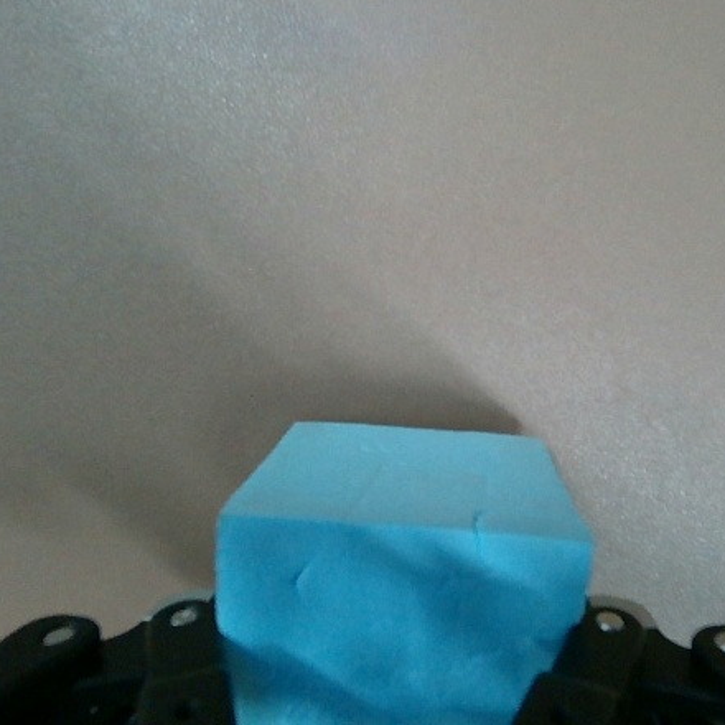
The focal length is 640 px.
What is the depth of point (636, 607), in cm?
12.0
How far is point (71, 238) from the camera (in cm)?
15.4
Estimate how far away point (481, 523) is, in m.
0.106
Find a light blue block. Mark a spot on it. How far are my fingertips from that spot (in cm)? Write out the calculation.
Where the fingertips would meet: at (411, 578), depth: about 16.4 cm
Light blue block: at (404, 567), depth: about 10.3 cm
Ahead = object depth - fingertip depth = 10.3 - 16.4 = -6.1 cm
Right of the fingertips: about 0.3 cm
Down from the fingertips: about -2.5 cm
Total distance = sqrt(ahead^2 + right^2 + down^2) = sqrt((-6.1)^2 + 0.3^2 + (-2.5)^2) = 6.6 cm
